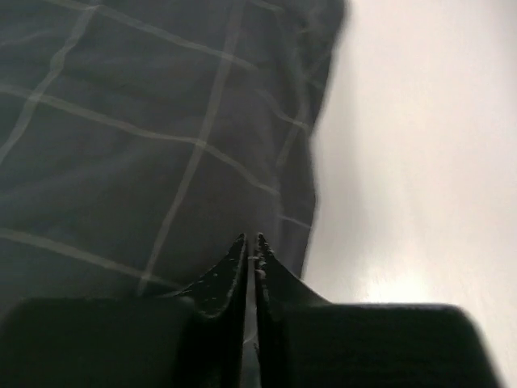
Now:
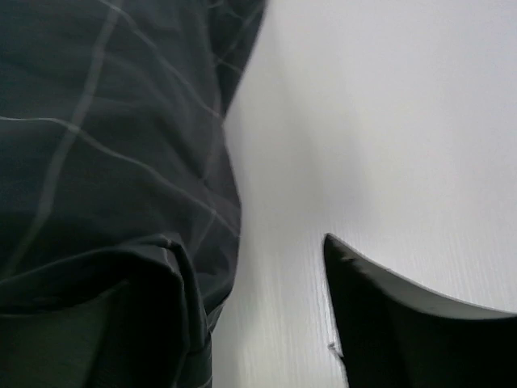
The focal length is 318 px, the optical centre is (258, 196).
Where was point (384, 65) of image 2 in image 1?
[367, 108]
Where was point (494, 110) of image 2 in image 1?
[467, 143]
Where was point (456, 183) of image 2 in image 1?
[432, 208]
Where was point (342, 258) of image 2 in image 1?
on the gripper
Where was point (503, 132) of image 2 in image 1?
[476, 162]
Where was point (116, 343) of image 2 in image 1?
on the gripper
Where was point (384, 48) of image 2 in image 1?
[367, 93]
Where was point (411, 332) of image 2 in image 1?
on the gripper
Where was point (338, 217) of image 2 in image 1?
[327, 239]
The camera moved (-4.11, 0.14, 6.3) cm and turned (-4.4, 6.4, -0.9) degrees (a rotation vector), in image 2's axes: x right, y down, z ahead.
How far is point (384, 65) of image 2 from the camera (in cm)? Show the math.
Same point in image 1: (367, 108)
Lens distortion: small
Corrected for the turn = (367, 108) rotated by (4.4, -6.4, 0.9) degrees = (332, 86)
Disparity in x = 332 - 384 = -52 px
Pixels from centre = 332 - 258 = 74 px
Depth = (focal length * move right - pixels from centre * move ahead) / disparity = (318 * (-4.11) - 74 * 6.3) / (-52) = (-1306.98 - 466.2) / (-52) = -1773.18 / (-52) = 34.1 cm
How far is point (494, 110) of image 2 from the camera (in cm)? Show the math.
Same point in image 1: (467, 143)
Lens distortion: small
Corrected for the turn = (467, 143) rotated by (4.4, -6.4, 0.9) degrees = (423, 125)
Disparity in x = 423 - 494 = -71 px
Pixels from centre = 423 - 258 = 165 px
Depth = (focal length * move right - pixels from centre * move ahead) / disparity = (318 * (-4.11) - 165 * 6.3) / (-71) = (-1306.98 - 1039.5) / (-71) = -2346.48 / (-71) = 33.0 cm
